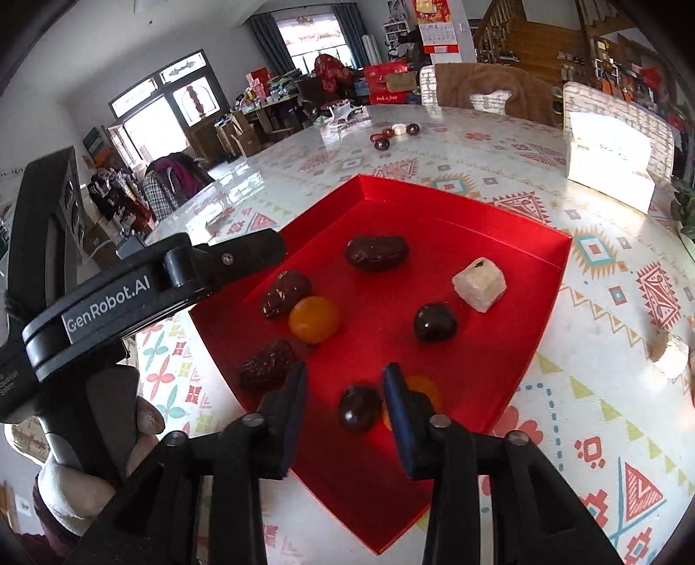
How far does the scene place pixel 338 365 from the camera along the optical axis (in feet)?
0.582

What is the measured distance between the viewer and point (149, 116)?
278.6 cm

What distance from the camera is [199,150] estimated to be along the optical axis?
363.8 centimetres

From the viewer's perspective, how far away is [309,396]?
168 mm

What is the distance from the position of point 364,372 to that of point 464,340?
69 millimetres

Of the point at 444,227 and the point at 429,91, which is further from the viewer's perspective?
the point at 429,91

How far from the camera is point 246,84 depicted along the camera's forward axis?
344.4 cm

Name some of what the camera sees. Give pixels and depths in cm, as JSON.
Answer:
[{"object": "dark round fruit", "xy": [359, 408], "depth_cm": 13.2}, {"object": "red tray", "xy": [523, 303], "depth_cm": 16.2}]

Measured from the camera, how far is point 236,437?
0.062 metres

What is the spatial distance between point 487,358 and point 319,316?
0.114 meters

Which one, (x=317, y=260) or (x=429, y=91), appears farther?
(x=429, y=91)

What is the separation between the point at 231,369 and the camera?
18.8cm

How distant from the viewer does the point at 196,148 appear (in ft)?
11.854

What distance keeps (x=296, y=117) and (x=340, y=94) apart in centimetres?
68.2

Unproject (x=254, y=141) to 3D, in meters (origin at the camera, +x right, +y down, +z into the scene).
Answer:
(-1.370, -2.459, 3.433)

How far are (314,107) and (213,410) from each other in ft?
11.792

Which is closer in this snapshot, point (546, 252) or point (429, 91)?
point (546, 252)

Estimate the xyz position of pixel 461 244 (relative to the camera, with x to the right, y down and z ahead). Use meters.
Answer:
(0.103, -0.049, 0.214)
